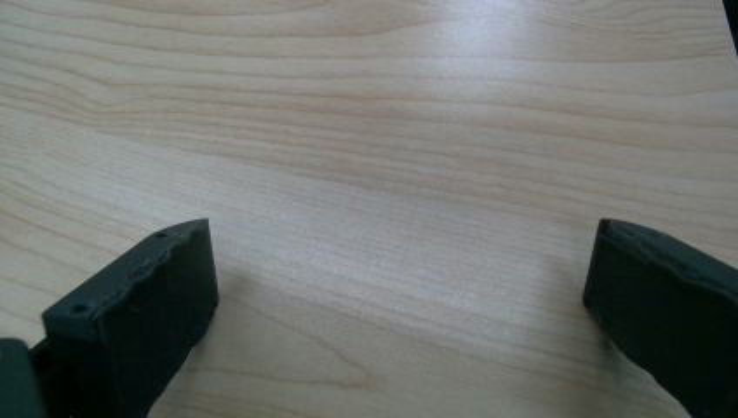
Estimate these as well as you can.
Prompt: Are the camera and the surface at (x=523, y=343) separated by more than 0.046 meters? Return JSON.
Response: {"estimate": true}

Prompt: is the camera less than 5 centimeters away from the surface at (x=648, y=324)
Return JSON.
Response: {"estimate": false}

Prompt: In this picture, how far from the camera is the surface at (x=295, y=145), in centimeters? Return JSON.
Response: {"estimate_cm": 11.9}

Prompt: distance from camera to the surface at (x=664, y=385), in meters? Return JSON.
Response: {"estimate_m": 0.067}

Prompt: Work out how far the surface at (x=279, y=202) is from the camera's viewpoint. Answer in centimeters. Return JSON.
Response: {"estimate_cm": 11.0}

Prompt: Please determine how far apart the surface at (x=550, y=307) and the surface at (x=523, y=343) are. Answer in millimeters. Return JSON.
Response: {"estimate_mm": 13}

